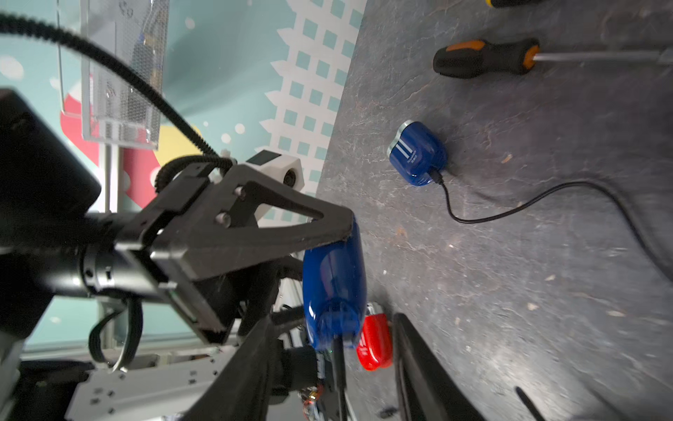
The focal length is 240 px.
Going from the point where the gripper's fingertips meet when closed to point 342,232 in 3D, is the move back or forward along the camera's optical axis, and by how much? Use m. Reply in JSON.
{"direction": "forward", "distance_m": 0.027}

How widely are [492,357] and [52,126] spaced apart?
73.8 cm

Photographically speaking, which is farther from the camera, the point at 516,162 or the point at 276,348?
the point at 516,162

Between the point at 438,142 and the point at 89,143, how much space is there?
623mm

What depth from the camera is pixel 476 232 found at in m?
0.222

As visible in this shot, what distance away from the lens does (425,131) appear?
0.262m

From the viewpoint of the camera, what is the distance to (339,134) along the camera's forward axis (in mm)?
513

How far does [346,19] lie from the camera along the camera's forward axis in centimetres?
54.8

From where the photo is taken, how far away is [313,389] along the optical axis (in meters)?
0.425

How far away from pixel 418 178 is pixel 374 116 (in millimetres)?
177

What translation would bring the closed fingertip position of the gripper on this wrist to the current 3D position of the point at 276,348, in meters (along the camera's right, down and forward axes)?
(-0.024, 0.007, 0.005)

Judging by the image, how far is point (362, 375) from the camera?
342mm

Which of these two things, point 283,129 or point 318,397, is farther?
point 283,129

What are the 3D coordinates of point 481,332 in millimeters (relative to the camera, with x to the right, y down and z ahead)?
(133, 106, 207)

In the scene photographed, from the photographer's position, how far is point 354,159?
443 mm

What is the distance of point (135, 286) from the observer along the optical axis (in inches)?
5.45

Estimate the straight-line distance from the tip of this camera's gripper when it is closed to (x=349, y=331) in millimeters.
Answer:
23

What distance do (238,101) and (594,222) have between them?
22.78 inches

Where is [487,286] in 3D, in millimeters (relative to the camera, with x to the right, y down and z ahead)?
(138, 68, 207)

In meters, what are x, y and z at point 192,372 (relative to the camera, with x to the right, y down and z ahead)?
(-0.200, 0.227, 0.340)

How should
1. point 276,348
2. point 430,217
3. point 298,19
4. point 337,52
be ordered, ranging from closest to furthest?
point 276,348, point 430,217, point 298,19, point 337,52

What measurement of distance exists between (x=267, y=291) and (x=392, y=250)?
0.201 metres

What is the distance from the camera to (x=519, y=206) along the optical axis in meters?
0.182

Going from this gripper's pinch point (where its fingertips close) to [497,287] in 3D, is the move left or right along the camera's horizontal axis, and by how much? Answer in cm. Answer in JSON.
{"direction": "right", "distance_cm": 14.1}

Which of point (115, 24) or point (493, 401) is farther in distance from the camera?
point (115, 24)

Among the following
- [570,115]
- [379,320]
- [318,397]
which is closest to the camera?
[570,115]

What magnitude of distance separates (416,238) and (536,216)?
12.0 centimetres
